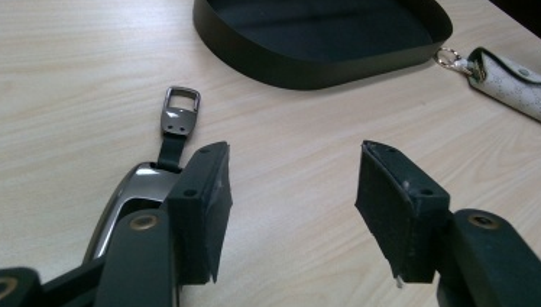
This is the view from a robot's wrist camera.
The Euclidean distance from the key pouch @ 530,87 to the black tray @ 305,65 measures 263mm.
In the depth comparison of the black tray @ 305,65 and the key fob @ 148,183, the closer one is the key fob.
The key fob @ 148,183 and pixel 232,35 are 123mm apart.
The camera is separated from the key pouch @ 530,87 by 325mm.
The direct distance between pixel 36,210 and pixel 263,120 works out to 135mm.
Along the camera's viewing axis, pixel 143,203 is 134mm out.
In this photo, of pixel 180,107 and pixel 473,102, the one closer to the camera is pixel 180,107.
